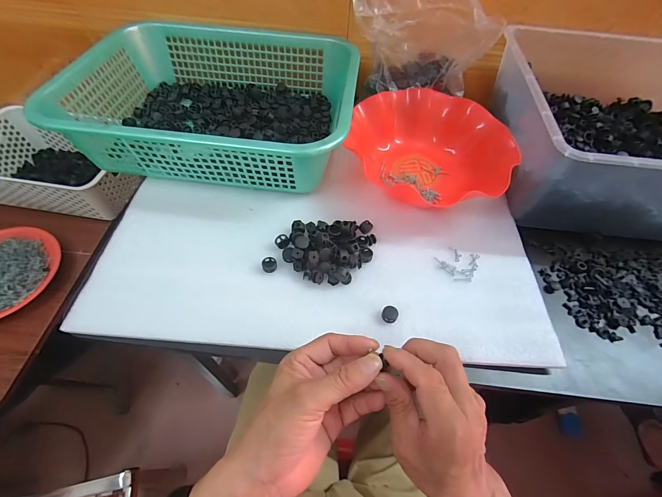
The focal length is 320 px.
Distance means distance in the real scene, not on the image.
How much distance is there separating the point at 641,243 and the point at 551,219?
14.8 centimetres

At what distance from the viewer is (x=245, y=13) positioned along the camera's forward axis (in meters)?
0.52

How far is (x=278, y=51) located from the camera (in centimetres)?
54.0

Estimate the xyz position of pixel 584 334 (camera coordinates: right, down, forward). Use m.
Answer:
(0.291, 0.099, 0.368)

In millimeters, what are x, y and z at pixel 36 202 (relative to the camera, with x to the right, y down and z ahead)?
(-594, -93, 647)

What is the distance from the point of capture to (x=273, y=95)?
563 millimetres

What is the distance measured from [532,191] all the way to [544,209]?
2.8 cm

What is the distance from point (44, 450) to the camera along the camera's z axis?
0.79 meters

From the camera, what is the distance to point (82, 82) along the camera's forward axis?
448 millimetres

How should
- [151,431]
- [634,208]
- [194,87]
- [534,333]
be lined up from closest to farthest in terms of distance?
[534,333], [634,208], [194,87], [151,431]

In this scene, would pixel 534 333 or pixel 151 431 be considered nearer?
pixel 534 333

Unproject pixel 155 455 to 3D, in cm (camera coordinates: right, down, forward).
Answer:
(-51.7, 61.1, 94.5)

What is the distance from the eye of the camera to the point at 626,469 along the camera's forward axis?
0.95m

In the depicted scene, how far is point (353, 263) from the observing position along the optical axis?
14.92 inches

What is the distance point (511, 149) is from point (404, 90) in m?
0.18

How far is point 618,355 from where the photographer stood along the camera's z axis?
356 millimetres

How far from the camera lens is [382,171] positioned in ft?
1.58

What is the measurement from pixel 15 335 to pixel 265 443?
1.758ft

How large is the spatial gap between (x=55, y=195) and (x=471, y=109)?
757 millimetres

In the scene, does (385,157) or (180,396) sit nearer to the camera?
(385,157)

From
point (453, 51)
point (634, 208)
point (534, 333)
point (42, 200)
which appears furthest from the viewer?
point (42, 200)

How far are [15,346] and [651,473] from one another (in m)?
1.61

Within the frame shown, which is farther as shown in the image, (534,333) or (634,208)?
(634,208)
